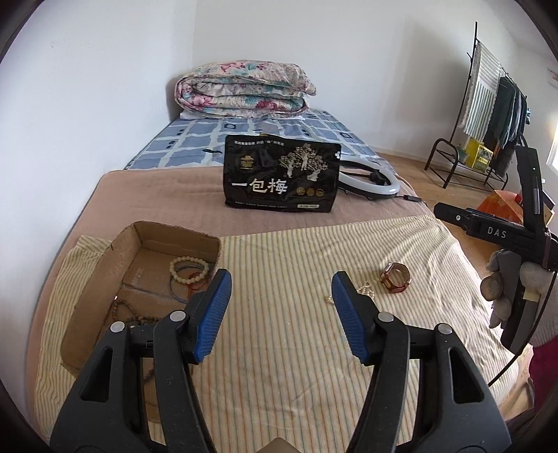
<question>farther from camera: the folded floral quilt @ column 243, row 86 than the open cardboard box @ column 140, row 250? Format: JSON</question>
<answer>{"result": true}</answer>
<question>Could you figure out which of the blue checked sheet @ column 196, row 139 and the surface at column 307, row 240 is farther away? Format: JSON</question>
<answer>{"result": "blue checked sheet @ column 196, row 139"}</answer>
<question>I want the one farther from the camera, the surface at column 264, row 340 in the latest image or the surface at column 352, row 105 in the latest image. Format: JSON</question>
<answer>{"result": "surface at column 352, row 105 in the latest image"}</answer>
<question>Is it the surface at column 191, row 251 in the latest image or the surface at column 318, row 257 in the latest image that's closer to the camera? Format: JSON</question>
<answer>{"result": "surface at column 191, row 251 in the latest image"}</answer>
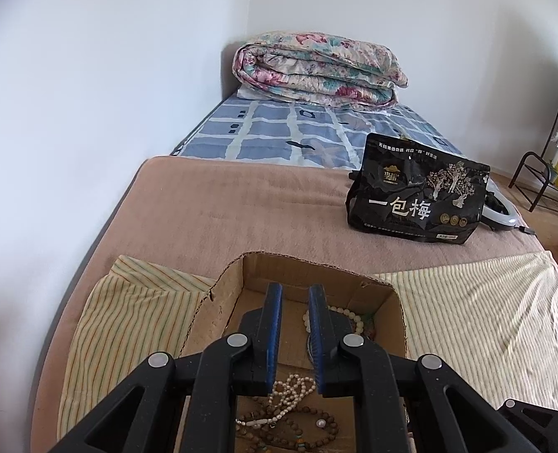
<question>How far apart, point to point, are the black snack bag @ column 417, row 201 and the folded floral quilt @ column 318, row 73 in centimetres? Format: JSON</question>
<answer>{"result_cm": 80.2}</answer>
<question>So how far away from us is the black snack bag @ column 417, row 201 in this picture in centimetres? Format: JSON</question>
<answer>{"result_cm": 35.4}</answer>
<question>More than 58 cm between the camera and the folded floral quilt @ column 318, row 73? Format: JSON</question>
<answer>{"result": true}</answer>
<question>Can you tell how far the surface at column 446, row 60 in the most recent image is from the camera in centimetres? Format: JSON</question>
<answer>{"result_cm": 111.5}</answer>
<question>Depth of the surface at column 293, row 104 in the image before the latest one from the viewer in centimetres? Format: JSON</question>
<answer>{"result_cm": 104.7}</answer>
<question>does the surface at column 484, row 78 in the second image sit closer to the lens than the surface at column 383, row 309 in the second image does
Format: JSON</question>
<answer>{"result": false}</answer>
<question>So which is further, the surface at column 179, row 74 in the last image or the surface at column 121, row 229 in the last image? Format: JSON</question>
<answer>{"result": "surface at column 179, row 74 in the last image"}</answer>
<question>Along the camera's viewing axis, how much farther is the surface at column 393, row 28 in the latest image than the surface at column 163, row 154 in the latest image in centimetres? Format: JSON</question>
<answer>{"result_cm": 50.2}</answer>
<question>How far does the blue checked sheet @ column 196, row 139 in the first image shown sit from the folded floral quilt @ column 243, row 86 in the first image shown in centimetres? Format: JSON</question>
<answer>{"result_cm": 42.7}</answer>
